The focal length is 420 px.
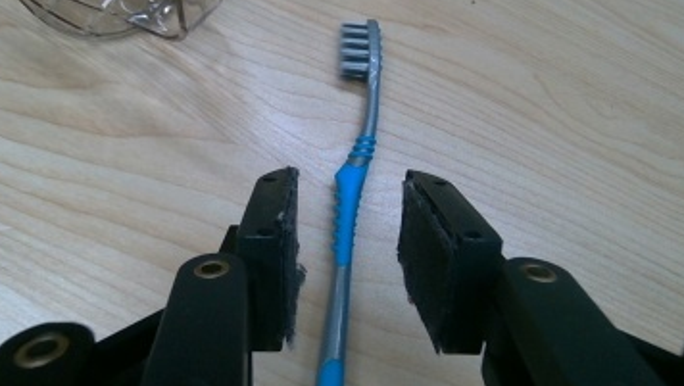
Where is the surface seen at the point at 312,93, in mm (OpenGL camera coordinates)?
(-13, 42, -175)

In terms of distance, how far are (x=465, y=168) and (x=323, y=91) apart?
6.7cm

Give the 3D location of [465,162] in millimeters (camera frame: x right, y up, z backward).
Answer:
(50, 13, -175)

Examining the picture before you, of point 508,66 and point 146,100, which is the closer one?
point 146,100

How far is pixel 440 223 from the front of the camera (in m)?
0.082

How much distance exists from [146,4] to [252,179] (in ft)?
0.272

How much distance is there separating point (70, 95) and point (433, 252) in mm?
157

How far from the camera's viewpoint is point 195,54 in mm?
173

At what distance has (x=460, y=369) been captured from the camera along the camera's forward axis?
14.9 cm

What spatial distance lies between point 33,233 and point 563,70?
230 mm

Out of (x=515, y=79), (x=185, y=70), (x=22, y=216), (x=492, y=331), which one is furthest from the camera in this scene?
(x=515, y=79)

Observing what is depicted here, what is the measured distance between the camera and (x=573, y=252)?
16.9 centimetres

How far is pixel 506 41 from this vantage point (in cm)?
19.7

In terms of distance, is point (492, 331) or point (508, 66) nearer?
point (492, 331)

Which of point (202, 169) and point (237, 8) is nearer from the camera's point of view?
point (202, 169)

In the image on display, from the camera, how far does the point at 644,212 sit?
0.179 metres

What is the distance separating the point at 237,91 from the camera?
0.559 ft

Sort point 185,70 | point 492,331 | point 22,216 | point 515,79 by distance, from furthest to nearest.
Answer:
point 515,79, point 185,70, point 22,216, point 492,331

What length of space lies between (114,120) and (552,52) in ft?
0.638

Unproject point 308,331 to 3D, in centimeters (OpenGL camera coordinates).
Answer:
(-1.2, -4.8, -14.6)

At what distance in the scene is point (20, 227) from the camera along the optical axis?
5.61 inches

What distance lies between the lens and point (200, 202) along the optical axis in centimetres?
15.4

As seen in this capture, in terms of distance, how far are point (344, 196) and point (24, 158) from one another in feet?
0.401
